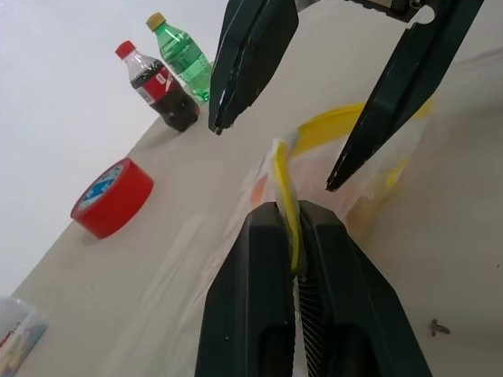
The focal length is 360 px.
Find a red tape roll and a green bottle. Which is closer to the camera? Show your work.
Red tape roll: at (120, 191), depth ~ 46.0 cm
Green bottle: at (180, 51), depth ~ 56.8 cm
Depths: 46.0 < 56.8
Closer to the camera: red tape roll
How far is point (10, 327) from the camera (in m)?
0.42
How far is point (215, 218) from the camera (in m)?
0.32
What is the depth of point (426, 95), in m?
0.12
